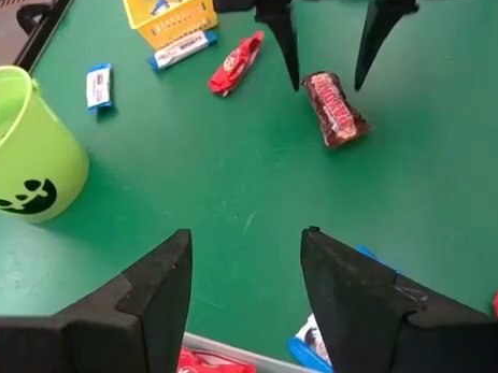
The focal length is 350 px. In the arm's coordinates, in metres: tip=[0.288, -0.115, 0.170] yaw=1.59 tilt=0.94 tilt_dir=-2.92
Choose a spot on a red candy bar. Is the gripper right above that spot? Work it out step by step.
Red candy bar: at (226, 79)
Where the gripper would land: (296, 331)
Error right in the image ~ -0.044 m
Error up in the image ~ 0.266 m
Image right, in the arm's axes = (cos(yaw), sin(yaw)) = (cos(1.59), sin(1.59)) = (-0.019, 1.000)
Image up, in the arm's axes = (-sin(yaw), cos(yaw)) = (-1.000, -0.019)
Move = error right * image right + error up * image up = -0.044 * (-0.019, 1.000) + 0.266 * (-1.000, -0.019) = (-0.265, -0.049) m
New position = tip + move = (0.288, -0.115) + (-0.265, -0.049) = (0.023, -0.164) m
Distance to move = sqrt((-0.265)**2 + (-0.049)**2) = 0.269 m
Lined up (within 0.02 m)? 0.269 >= 0.02, so no
